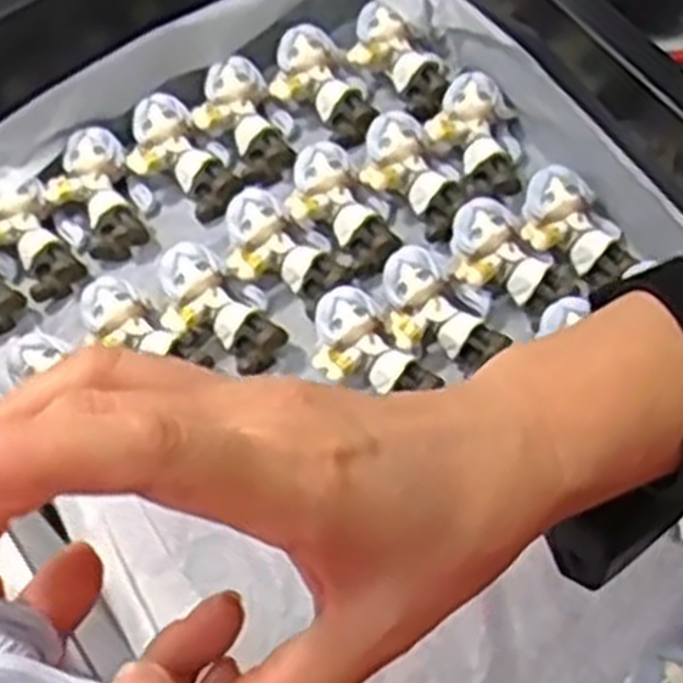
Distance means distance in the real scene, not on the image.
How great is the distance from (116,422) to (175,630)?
7.3cm

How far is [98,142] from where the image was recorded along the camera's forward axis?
519 mm

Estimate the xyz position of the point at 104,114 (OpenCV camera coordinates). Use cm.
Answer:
(-10.5, -10.0, 52.6)

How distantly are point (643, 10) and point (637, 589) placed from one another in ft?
0.989

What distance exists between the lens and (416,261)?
1.507 ft

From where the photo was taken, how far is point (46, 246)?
50.1cm

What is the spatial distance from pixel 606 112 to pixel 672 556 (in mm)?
188

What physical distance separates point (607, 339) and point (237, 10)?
0.976 feet

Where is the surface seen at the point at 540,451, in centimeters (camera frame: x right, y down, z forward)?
(5.3, 2.9, 28.0)

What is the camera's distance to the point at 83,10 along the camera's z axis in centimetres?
55.3

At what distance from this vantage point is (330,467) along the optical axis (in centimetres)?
23.9

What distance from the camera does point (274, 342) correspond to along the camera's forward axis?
1.536 ft

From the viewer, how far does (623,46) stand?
42.3 cm

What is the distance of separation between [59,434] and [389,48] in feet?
1.187

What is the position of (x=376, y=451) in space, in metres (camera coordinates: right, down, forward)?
(0.008, 0.026, 0.250)

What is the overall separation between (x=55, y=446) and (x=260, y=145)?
33.3 cm

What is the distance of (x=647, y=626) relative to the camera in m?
0.387

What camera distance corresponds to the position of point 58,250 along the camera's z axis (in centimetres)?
50.1
